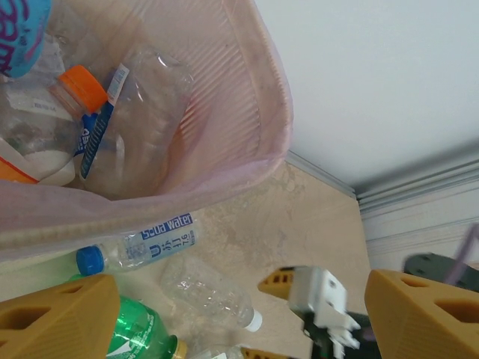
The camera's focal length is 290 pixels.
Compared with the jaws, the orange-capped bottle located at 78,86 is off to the left.
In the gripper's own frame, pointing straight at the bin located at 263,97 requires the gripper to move up.
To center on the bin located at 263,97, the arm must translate right.
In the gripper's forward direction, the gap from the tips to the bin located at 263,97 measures 13 centimetres.
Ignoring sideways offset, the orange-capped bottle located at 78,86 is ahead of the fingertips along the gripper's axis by 14 centimetres.
